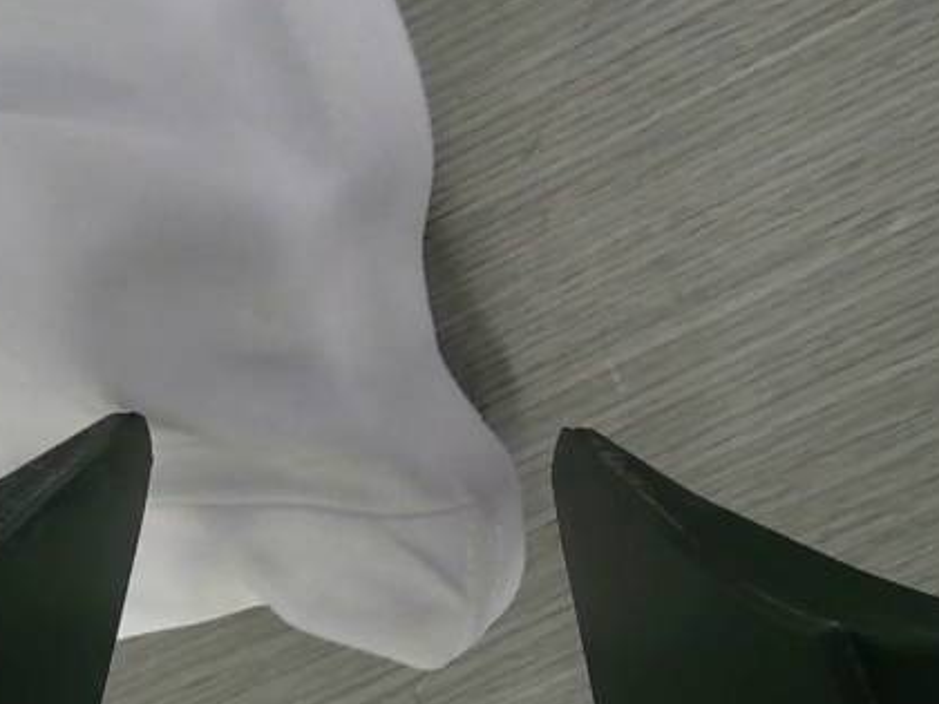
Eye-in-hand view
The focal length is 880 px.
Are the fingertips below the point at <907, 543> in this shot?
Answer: No.
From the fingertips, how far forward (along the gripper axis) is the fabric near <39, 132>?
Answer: That'd be 0.033 meters.
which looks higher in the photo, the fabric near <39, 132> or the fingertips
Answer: In the photo, the fabric near <39, 132> appears higher than the fingertips.
